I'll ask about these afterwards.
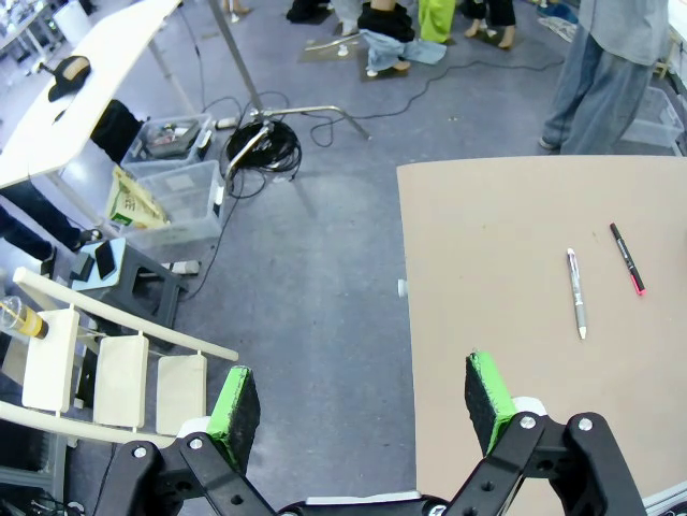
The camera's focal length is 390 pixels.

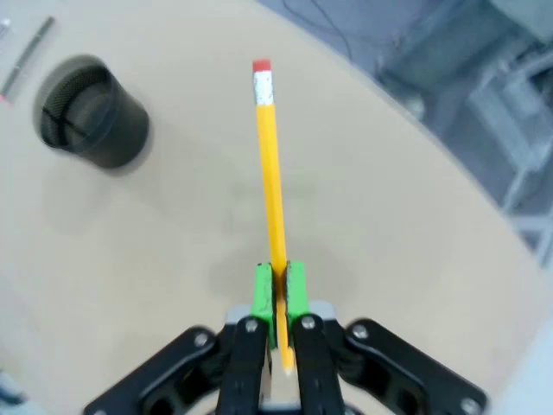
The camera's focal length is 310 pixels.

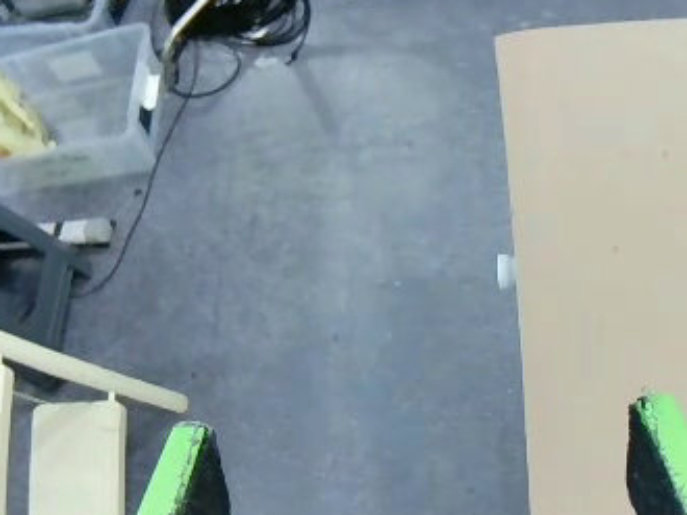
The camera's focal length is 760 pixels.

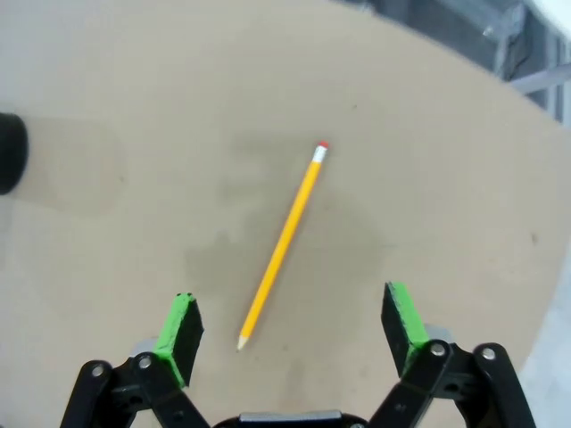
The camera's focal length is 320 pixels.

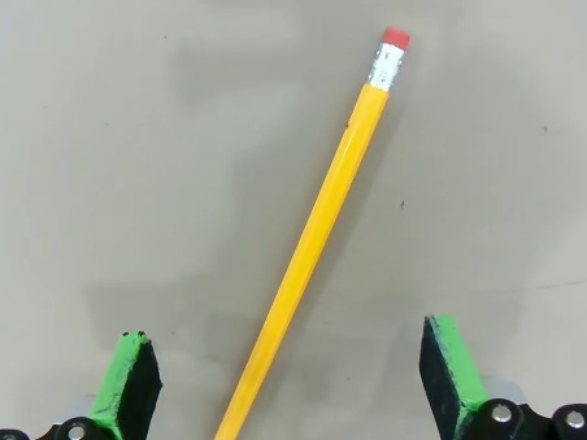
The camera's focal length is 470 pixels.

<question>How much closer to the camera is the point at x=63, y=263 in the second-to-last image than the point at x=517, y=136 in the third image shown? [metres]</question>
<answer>0.36 m.</answer>
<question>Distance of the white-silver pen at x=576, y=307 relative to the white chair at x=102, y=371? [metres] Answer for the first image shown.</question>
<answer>Approx. 1.37 m.</answer>
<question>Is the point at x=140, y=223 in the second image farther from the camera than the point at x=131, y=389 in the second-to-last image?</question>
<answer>Yep.</answer>
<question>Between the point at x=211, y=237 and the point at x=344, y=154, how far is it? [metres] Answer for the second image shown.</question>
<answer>Approx. 0.16 m.</answer>
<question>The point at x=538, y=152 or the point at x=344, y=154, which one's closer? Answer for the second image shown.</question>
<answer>The point at x=344, y=154.</answer>
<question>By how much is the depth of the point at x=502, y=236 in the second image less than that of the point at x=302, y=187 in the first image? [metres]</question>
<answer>1.53 m.</answer>
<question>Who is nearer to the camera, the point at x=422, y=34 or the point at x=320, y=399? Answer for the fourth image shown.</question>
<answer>The point at x=320, y=399.</answer>
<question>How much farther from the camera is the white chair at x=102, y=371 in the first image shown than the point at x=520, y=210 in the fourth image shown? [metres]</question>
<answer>0.85 m.</answer>
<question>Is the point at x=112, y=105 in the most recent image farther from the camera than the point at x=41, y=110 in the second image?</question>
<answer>Nope.</answer>
